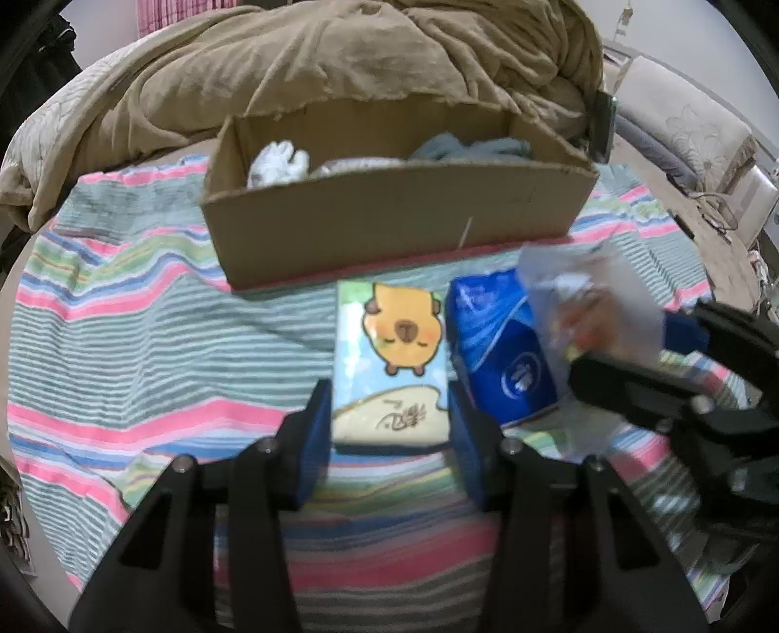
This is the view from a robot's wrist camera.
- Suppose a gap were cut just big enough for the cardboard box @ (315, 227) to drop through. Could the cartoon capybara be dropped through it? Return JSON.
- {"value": "yes"}
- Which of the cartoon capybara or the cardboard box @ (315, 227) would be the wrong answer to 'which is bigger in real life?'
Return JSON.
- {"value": "the cartoon capybara"}
